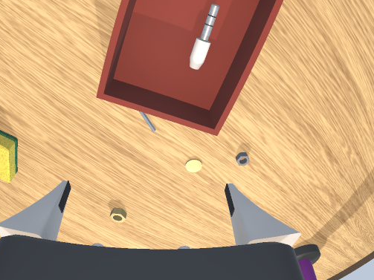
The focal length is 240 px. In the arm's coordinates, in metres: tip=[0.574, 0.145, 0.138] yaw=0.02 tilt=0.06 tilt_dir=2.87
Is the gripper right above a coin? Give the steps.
Coin: at (193, 165)
Spot straight below the gripper: (157, 108)
Gap right in the image ≈ 0.039 m
Gap up in the image ≈ -0.065 m
Image right, in the arm's axes = (cos(yaw), sin(yaw)) = (cos(0.02), sin(0.02)) = (1.000, 0.020)
Image up, in the arm's axes = (-sin(yaw), cos(yaw)) = (-0.020, 1.000)
Move = gap right × image right + gap up × image up = 0.039 × (1.000, 0.020) + (-0.065) × (-0.020, 1.000) = (0.040, -0.064) m
New position = tip + move = (0.574, 0.145) + (0.040, -0.064) = (0.614, 0.081) m
Length of the move = √(0.040² + (-0.064)²) = 0.075 m
Lined up (within 0.02 m)? 0.075 ≥ 0.02, so no
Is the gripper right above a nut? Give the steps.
Nut: at (244, 160)
Spot straight below the gripper: (157, 108)
Gap right in the image ≈ 0.093 m
Gap up in the image ≈ -0.056 m
Image right, in the arm's axes = (cos(yaw), sin(yaw)) = (cos(0.02), sin(0.02)) = (1.000, 0.020)
Image up, in the arm's axes = (-sin(yaw), cos(yaw)) = (-0.020, 1.000)
Move = gap right × image right + gap up × image up = 0.093 × (1.000, 0.020) + (-0.056) × (-0.020, 1.000) = (0.094, -0.054) m
New position = tip + move = (0.574, 0.145) + (0.094, -0.054) = (0.668, 0.091) m
Length of the move = √(0.094² + (-0.054)²) = 0.108 m
Lined up (within 0.02 m)? 0.108 ≥ 0.02, so no
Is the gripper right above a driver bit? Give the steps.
Driver bit: at (147, 121)
Spot straight below the gripper: (157, 108)
Gap right in the image ≈ -0.009 m
Gap up in the image ≈ -0.012 m
Image right, in the arm's axes = (cos(yaw), sin(yaw)) = (cos(0.02), sin(0.02)) = (1.000, 0.020)
Image up, in the arm's axes = (-sin(yaw), cos(yaw)) = (-0.020, 1.000)
Move = gap right × image right + gap up × image up = -0.009 × (1.000, 0.020) + (-0.012) × (-0.020, 1.000) = (-0.009, -0.012) m
New position = tip + move = (0.574, 0.145) + (-0.009, -0.012) = (0.565, 0.133) m
Length of the move = √((-0.009)² + (-0.012)²) = 0.015 m
Lined up (within 0.02 m)? 0.015 < 0.02, so yes
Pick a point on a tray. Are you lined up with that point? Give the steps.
Tray: at (178, 25)
Spot straight below the gripper: (157, 108)
Gap right in the image ≈ 0.016 m
Gap up in the image ≈ 0.077 m
Image right, in the arm's axes = (cos(yaw), sin(yaw)) = (cos(0.02), sin(0.02)) = (1.000, 0.020)
Image up, in the arm's axes = (-sin(yaw), cos(yaw)) = (-0.020, 1.000)
Move = gap right × image right + gap up × image up = 0.016 × (1.000, 0.020) + 0.077 × (-0.020, 1.000) = (0.014, 0.077) m
New position = tip + move = (0.574, 0.145) + (0.014, 0.077) = (0.588, 0.222) m
Length of the move = √(0.014² + 0.077²) = 0.078 m
Lined up (within 0.02 m)? 0.078 ≥ 0.02, so no
